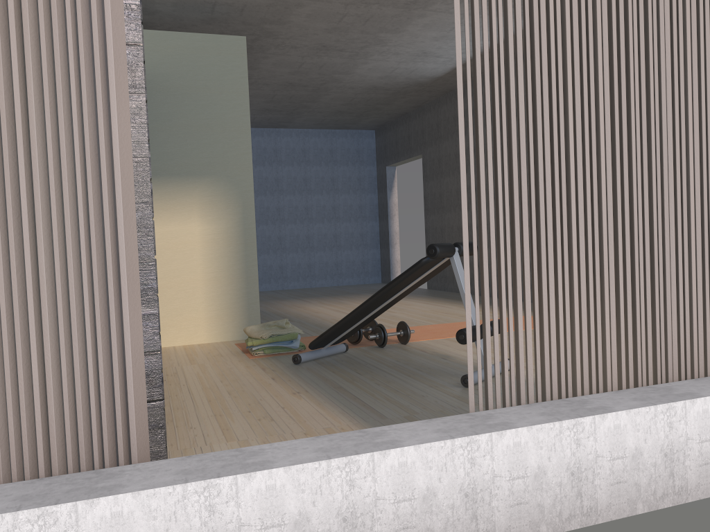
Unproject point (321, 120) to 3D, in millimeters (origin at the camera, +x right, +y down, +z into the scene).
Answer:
(-548, -2367, 10022)

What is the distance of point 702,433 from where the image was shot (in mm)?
1861

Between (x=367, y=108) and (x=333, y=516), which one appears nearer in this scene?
(x=333, y=516)

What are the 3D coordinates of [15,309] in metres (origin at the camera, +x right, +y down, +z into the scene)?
(-0.79, 0.10, 1.43)

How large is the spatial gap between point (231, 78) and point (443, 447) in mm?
4209

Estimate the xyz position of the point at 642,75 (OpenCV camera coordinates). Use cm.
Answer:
(94, -62, 202)

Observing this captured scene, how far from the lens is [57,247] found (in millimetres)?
1450

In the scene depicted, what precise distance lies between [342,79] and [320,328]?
3.45 meters

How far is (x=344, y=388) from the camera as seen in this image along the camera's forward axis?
3261 mm

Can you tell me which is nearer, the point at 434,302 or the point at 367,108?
the point at 434,302

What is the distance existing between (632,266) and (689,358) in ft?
1.29

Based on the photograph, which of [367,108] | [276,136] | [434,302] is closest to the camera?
[434,302]

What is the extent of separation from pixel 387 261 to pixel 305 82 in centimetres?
410

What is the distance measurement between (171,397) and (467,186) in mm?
5731

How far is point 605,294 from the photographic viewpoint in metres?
1.99

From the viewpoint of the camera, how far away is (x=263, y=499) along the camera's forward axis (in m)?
1.42

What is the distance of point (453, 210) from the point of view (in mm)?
8497

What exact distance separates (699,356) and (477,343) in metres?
0.88

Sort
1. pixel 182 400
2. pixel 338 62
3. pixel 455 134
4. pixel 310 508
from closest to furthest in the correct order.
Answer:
pixel 310 508 → pixel 182 400 → pixel 338 62 → pixel 455 134

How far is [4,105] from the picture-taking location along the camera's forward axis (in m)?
1.41

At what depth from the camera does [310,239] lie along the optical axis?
35.2ft

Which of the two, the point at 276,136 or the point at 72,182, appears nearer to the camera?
the point at 72,182

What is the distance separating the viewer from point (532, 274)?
6.32 ft
